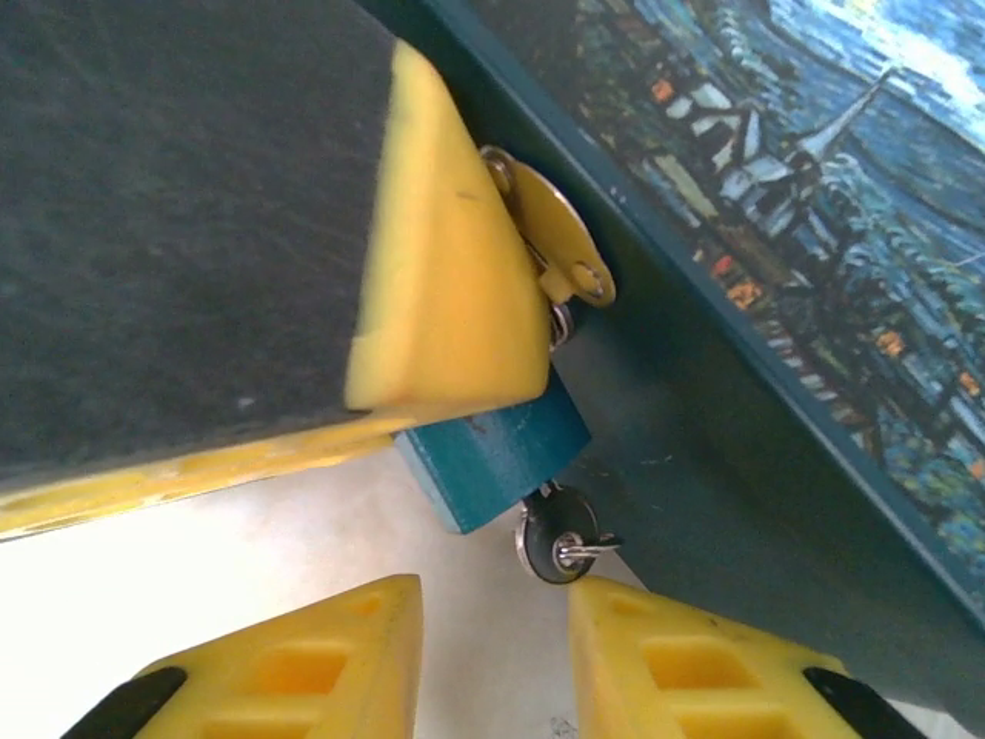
Looking at the padlock located at x=490, y=458 and the tin located at x=770, y=231, the one lying closer to the gripper's fingertips is the padlock.
Taking the key located at x=557, y=542 as reference, the tin located at x=770, y=231 appears on the right side in the photo.
In this shot, the vertical image direction of the key located at x=557, y=542 with respect to the tin located at x=770, y=231 is down.
